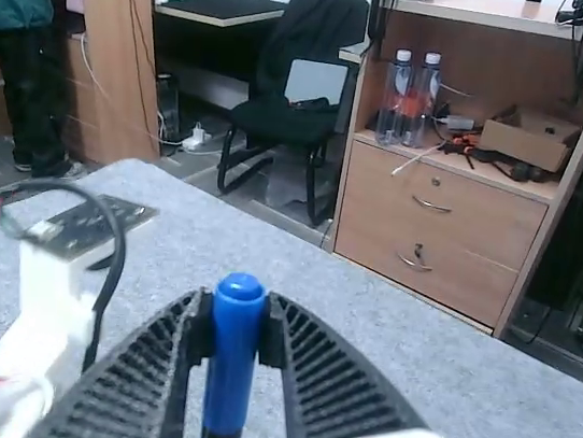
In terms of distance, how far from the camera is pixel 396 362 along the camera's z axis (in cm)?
48.5

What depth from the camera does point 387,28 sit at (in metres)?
1.357

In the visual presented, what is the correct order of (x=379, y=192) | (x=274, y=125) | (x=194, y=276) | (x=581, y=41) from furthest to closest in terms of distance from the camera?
(x=274, y=125) → (x=379, y=192) → (x=581, y=41) → (x=194, y=276)

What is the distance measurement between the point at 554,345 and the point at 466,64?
36.33 inches

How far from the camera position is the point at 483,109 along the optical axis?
53.39 inches

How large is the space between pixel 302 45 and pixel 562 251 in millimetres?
1230

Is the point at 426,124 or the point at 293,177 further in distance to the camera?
the point at 293,177

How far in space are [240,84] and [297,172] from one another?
0.764 metres

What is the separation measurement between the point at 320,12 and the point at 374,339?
1.701 meters

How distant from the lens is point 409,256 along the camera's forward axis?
144.0cm

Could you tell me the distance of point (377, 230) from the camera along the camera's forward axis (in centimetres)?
146.8

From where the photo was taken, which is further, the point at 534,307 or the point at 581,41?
the point at 534,307

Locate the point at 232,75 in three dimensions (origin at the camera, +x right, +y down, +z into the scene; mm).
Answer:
(-317, -774, 2625)

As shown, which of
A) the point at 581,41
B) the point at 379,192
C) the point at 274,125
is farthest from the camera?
the point at 274,125

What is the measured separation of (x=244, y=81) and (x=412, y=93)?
1.480 m

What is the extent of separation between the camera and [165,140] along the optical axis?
8.499ft

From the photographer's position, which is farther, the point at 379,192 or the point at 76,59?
the point at 76,59

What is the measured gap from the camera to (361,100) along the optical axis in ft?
4.482

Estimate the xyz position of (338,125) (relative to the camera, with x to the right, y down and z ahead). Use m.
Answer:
(0.187, -0.374, 1.946)

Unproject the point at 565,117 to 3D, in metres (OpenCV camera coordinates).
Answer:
(0.694, -0.256, 1.257)

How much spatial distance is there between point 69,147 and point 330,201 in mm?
1310

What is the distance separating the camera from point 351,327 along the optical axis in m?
0.521

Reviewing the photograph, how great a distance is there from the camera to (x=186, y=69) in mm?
2855
